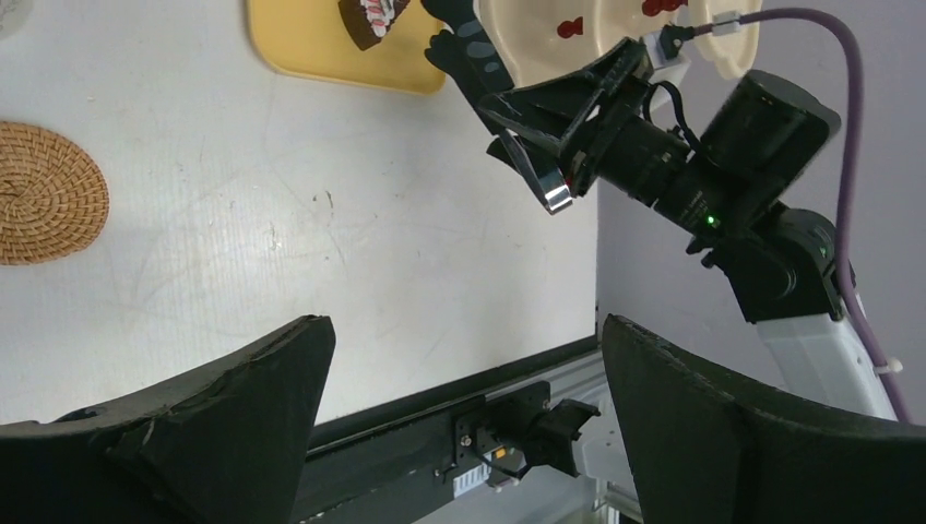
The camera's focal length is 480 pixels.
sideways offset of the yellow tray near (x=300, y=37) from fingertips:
0.161 m to the left.
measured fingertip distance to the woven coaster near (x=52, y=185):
0.358 m.
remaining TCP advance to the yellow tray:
0.371 m.
